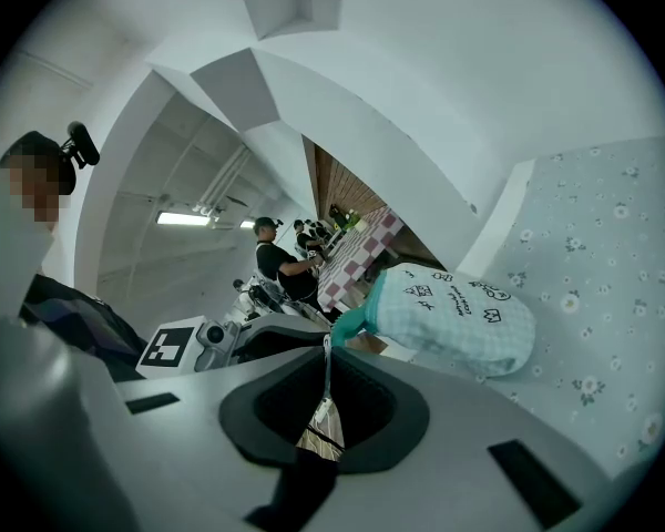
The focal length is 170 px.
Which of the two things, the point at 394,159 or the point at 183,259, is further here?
the point at 183,259

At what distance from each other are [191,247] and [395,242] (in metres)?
4.183

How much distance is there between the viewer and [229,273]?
4731 mm

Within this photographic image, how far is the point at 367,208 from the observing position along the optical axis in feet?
5.170

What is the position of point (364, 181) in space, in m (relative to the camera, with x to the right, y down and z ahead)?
(0.138, -0.366, 0.671)

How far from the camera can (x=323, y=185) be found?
1.974 metres

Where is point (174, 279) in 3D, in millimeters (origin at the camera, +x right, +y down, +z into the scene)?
(-3699, 337, 3022)

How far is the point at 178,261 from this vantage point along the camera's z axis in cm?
290.9

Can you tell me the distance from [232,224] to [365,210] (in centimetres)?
356.4

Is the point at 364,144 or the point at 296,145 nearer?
the point at 364,144

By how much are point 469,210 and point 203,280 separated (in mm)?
5668

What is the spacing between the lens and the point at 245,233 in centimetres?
492.7

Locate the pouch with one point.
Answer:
[457, 315]

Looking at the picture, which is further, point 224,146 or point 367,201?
point 224,146

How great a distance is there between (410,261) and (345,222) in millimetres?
1104

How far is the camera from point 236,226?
3.997 metres

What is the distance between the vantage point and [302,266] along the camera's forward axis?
1.520 m

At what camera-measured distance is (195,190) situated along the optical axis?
232.5cm
